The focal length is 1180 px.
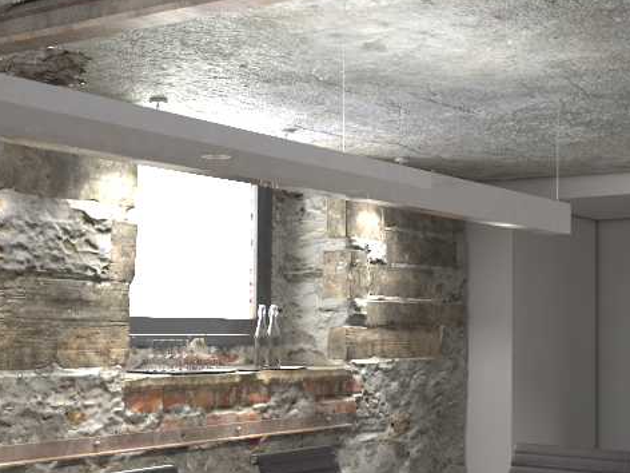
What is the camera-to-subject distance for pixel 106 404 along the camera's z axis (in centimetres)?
452

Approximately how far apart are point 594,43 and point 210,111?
1725mm

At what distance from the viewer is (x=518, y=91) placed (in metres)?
4.45

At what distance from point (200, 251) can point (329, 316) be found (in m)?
0.82

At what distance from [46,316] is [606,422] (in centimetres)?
488

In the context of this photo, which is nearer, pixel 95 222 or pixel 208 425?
pixel 95 222

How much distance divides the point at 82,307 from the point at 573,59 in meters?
1.98

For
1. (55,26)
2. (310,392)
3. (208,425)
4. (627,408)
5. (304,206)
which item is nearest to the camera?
(55,26)

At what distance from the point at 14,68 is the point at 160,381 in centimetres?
142

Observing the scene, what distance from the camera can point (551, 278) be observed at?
752 centimetres

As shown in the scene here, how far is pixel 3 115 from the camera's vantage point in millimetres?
2156

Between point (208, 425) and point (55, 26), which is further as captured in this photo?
point (208, 425)

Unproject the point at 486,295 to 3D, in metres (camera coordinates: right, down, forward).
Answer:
(1.01, 0.35, 7.10)

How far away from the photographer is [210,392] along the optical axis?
5.04 metres

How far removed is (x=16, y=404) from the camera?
4130 mm

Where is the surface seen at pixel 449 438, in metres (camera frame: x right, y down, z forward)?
(0.78, 1.18, 6.94)

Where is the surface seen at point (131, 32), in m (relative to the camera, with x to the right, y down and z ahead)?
(-0.55, -0.61, 3.54)

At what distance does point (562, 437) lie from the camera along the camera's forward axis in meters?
7.59

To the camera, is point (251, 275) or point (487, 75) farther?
point (251, 275)

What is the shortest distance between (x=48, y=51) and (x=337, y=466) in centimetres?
182

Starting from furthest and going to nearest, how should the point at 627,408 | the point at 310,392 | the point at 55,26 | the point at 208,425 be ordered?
the point at 627,408 → the point at 310,392 → the point at 208,425 → the point at 55,26

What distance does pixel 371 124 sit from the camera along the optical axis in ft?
17.0

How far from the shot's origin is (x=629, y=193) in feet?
21.9
